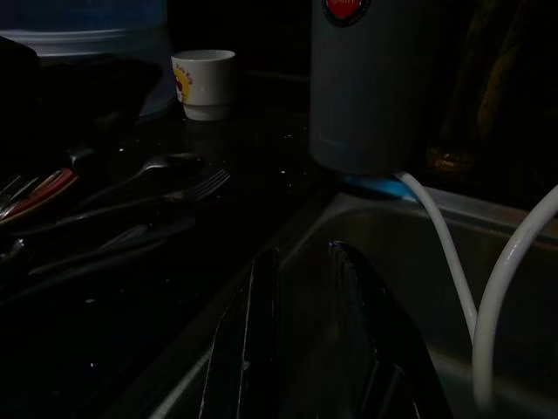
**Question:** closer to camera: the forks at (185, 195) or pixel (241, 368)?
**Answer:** pixel (241, 368)

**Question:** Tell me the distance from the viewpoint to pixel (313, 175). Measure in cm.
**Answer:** 35.9 centimetres

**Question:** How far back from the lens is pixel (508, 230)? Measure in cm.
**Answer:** 31.9 centimetres

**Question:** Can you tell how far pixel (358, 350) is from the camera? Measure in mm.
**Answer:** 74 millimetres

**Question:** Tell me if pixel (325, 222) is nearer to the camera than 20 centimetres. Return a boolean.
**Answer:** false

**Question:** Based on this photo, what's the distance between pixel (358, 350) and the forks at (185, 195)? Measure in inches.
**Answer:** 10.2 inches

